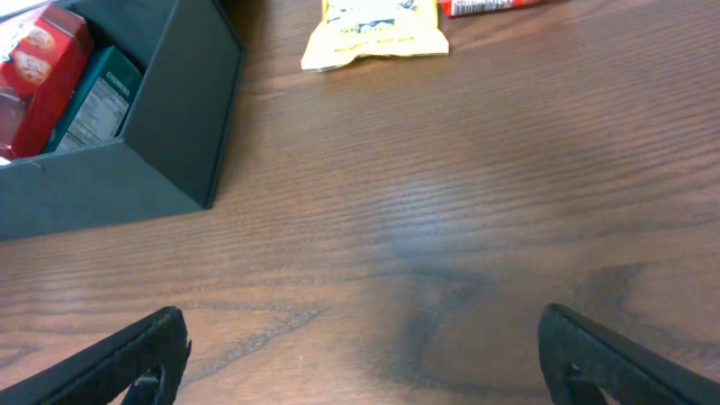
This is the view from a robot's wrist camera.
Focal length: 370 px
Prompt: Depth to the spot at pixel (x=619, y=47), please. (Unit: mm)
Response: 238 mm

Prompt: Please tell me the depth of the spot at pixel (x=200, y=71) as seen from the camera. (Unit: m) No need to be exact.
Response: 0.27 m

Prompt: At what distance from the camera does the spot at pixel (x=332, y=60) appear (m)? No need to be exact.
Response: 0.28 m

